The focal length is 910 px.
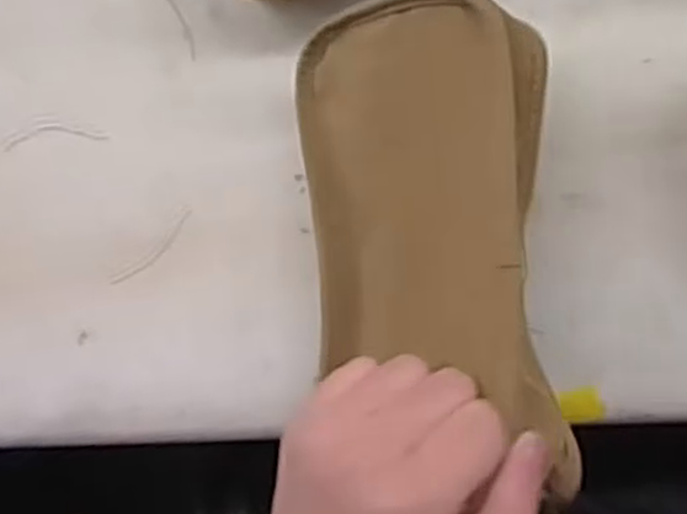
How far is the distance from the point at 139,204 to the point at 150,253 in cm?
2.3

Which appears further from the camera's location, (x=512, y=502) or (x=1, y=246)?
(x=1, y=246)

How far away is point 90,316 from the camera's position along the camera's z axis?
411 millimetres

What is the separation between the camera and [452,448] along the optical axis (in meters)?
0.29

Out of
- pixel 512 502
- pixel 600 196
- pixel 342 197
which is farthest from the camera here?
pixel 600 196

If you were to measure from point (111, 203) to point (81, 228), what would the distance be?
0.02 meters

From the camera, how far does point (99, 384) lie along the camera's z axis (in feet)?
1.33

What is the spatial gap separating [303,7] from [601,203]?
155mm

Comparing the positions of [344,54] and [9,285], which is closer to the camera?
[344,54]

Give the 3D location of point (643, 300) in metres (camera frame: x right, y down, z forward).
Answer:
(0.126, 0.018, 0.388)

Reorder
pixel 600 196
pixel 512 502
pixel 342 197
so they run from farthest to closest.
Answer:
1. pixel 600 196
2. pixel 342 197
3. pixel 512 502

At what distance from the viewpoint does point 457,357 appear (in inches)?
12.49

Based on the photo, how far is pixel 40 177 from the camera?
41.4 centimetres

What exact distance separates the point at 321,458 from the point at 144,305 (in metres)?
0.14

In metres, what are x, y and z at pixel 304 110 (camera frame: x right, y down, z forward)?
(-0.015, -0.059, 0.358)

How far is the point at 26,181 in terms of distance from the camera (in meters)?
0.41

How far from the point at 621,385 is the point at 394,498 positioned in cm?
14.7

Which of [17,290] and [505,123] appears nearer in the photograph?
[505,123]

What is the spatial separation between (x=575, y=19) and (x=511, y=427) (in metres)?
0.19

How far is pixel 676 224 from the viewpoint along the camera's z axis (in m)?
0.39

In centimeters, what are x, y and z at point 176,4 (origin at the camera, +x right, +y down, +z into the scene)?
(-7.7, -11.6, 40.8)

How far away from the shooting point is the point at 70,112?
1.357ft

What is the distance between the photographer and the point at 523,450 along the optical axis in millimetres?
295
